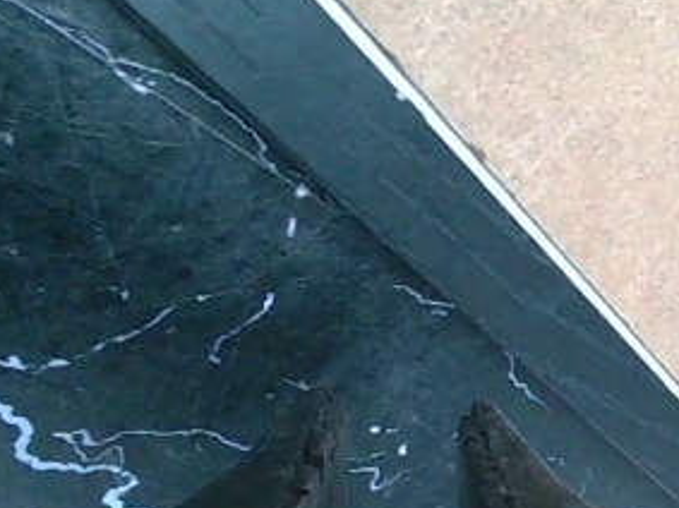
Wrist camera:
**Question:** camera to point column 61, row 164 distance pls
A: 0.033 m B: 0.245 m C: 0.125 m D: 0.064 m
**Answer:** C

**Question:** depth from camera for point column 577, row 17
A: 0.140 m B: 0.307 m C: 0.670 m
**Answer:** A

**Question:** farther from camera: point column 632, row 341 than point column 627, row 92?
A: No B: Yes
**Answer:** B

